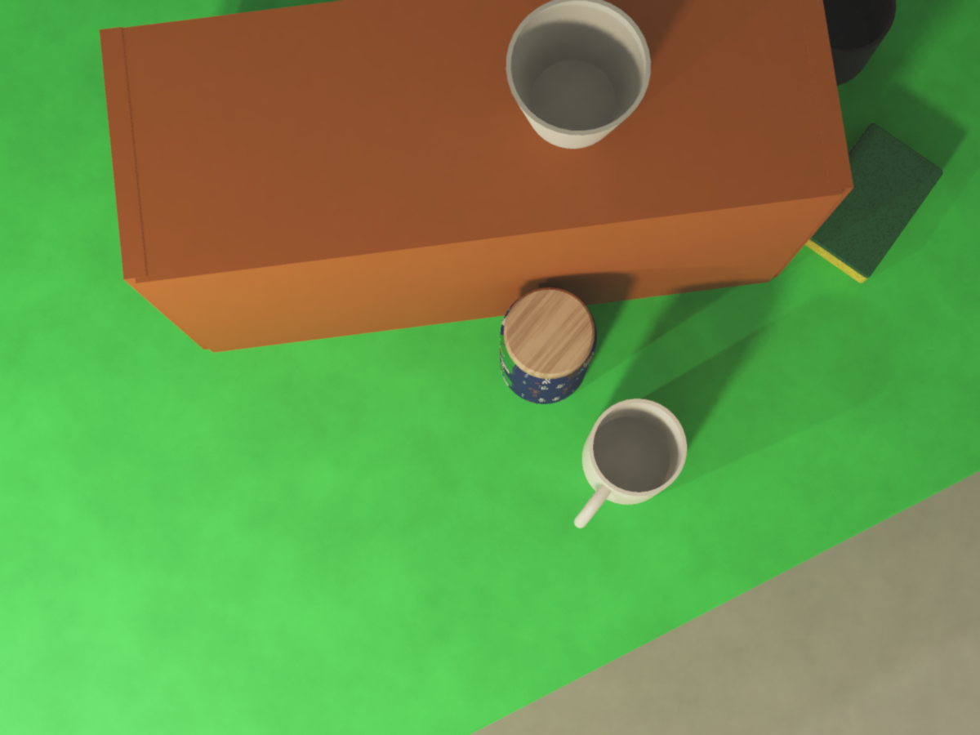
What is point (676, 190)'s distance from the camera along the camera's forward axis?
109.3 cm

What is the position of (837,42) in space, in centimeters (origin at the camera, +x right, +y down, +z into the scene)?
(30.2, -28.2, 141.6)

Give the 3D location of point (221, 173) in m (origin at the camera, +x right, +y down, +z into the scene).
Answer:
(-0.180, -0.130, 1.096)

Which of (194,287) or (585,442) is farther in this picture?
(585,442)

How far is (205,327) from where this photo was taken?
1266mm

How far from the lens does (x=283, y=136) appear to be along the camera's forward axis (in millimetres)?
1100

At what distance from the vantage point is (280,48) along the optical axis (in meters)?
1.109

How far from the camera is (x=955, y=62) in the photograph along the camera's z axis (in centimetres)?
141.7

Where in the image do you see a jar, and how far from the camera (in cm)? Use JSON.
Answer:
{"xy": [546, 345], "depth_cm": 122.8}

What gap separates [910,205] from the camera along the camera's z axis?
1371 millimetres

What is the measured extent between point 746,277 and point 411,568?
36.9 centimetres

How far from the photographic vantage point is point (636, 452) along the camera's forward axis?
4.479 feet

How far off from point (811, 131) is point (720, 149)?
0.205 feet

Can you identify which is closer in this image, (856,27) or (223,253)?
(223,253)

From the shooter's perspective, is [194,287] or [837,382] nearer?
[194,287]

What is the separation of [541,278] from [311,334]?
0.221 meters

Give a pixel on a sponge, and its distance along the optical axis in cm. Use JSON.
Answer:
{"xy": [875, 203], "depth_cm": 137.1}

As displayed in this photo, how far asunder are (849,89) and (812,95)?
0.331m

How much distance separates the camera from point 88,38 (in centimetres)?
142.3
